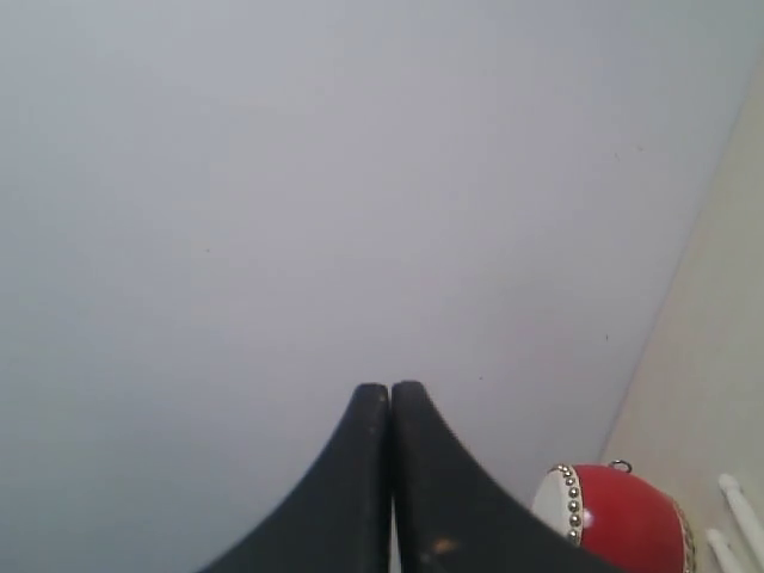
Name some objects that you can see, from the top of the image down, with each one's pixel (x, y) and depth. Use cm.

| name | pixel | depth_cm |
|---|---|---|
| red toy drum | [610, 512] | 47.6 |
| white drumstick | [746, 518] | 41.6 |

